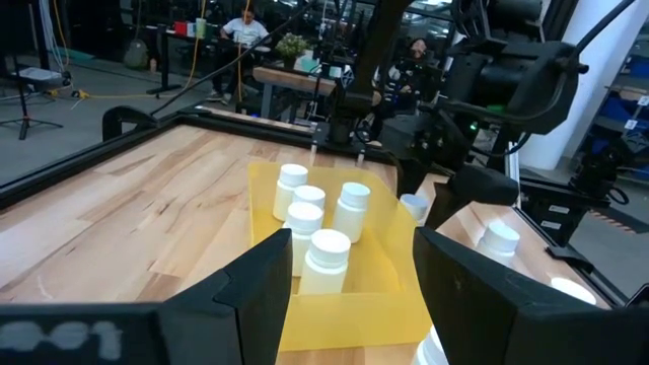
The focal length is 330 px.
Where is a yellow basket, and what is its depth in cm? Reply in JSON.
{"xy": [372, 315], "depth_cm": 26.0}
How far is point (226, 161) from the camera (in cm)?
58.9
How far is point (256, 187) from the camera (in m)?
0.444
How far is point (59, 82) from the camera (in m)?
2.949
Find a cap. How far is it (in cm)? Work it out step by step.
Position in the image: (294, 172)
Edges: (280, 175), (307, 175)
Span in pixels = 307 - 280 = 27 px
Real span ≈ 3.5 cm
Depth = focal length · real span / span in pixels = 330 · 3.5 / 27 = 42.8 cm
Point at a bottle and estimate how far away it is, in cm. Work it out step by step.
Position in the image: (328, 253)
Edges: (304, 259), (347, 268)
Span in pixels = √((347 - 304)² + (268 - 259)²) = 44 px
Real span ≈ 3.8 cm
Depth = focal length · real span / span in pixels = 330 · 3.8 / 44 = 28.5 cm
